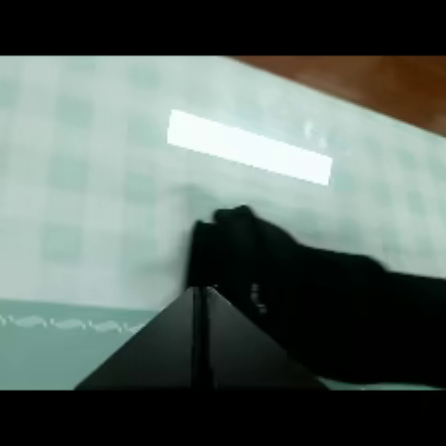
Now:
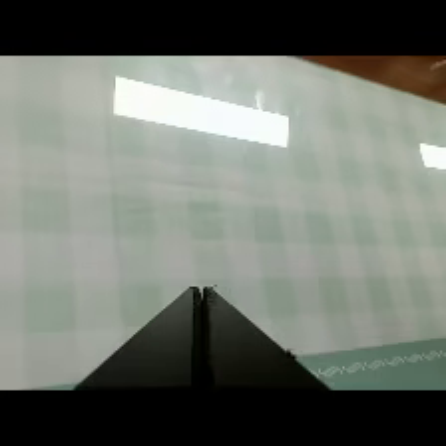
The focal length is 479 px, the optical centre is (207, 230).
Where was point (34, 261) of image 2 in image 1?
[131, 227]
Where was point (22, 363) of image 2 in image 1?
[119, 298]
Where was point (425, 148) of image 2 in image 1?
out of view
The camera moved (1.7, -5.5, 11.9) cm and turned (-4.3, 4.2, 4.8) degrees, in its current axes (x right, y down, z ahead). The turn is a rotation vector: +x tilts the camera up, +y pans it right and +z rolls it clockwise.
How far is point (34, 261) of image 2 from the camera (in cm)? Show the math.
Same point in image 1: (131, 227)
Lens distortion: small
With the camera's turn undone = (131, 227) rotated by (4.3, -4.2, -4.8) degrees = (93, 199)
Shift in y = 199 - 261 = -62 px
Pixels from centre = 199 - 230 = -31 px
Depth = (focal length * move down - pixels from centre * move ahead) / shift = (479 * (-5.5) - (-31) * 11.9) / (-62) = (-2634.5 - (-368.9)) / (-62) = -2265.6 / (-62) = 36.5 cm
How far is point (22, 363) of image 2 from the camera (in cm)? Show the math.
Same point in image 1: (119, 298)
Lens distortion: small
With the camera's turn undone = (119, 298) rotated by (4.3, -4.2, -4.8) degrees = (88, 271)
Shift in y = 271 - 363 = -92 px
Pixels from centre = 271 - 230 = 41 px
Depth = (focal length * move down - pixels from centre * move ahead) / shift = (479 * (-5.5) - 41 * 11.9) / (-92) = (-2634.5 - 487.9) / (-92) = -3122.4 / (-92) = 33.9 cm
